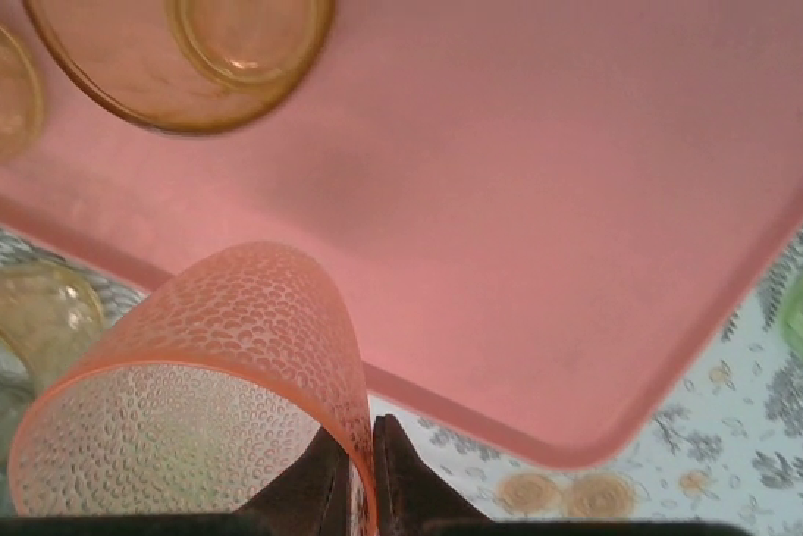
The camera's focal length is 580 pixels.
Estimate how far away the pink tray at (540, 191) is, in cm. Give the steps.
True size ≈ 34.3 cm
Opposite edges: (24, 233), (791, 233)
Size in pixels = 791 - 24 = 767 px
Depth = focal length × true size / size in pixels = 580 × 34.3 / 767 = 25.9 cm
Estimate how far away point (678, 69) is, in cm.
23.2
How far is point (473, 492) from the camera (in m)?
0.32
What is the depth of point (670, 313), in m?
0.27
